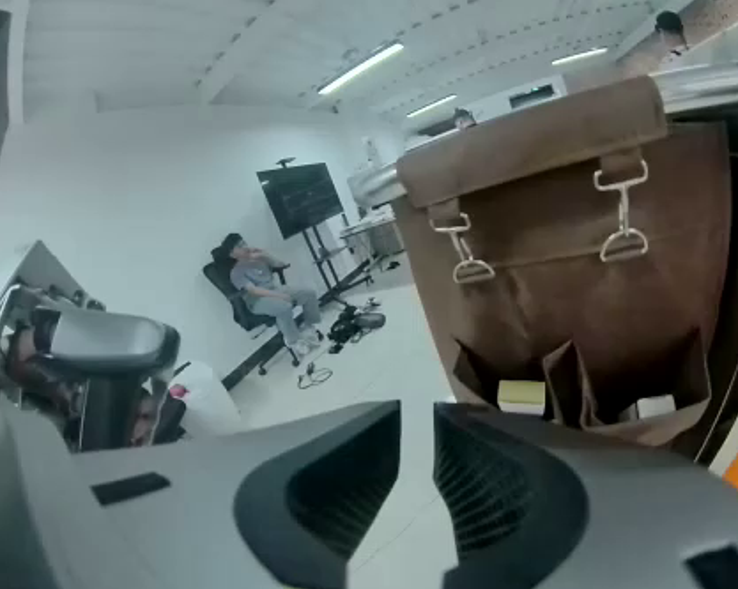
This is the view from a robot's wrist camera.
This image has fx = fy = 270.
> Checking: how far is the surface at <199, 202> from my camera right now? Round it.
251 centimetres.
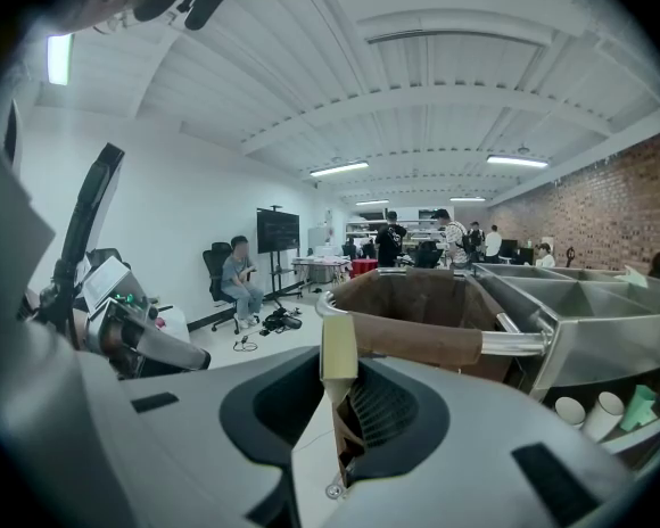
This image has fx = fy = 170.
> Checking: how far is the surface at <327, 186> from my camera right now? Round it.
488 centimetres.
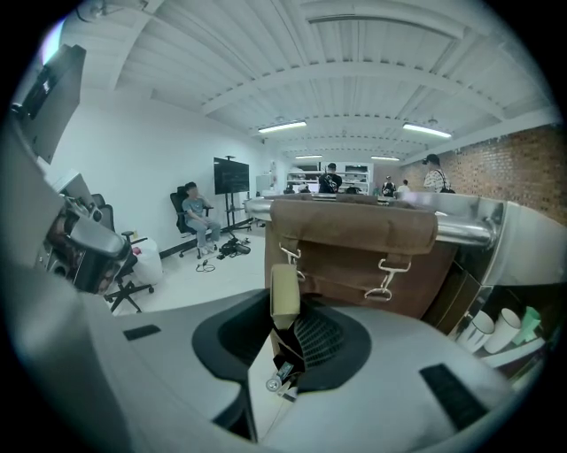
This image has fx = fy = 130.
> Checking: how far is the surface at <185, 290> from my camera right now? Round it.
137 centimetres.
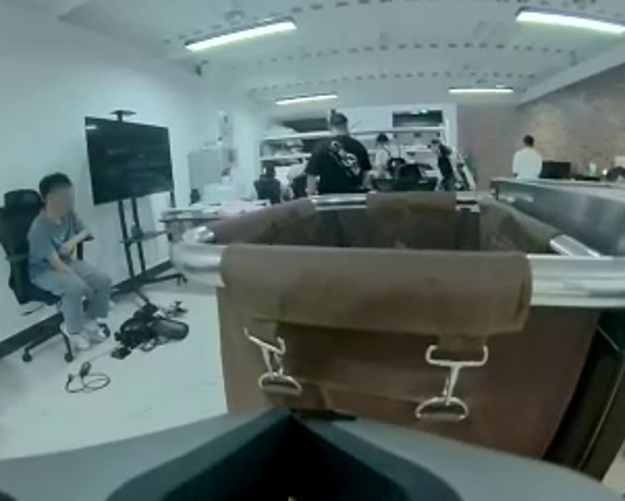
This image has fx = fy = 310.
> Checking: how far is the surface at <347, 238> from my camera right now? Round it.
58 centimetres.
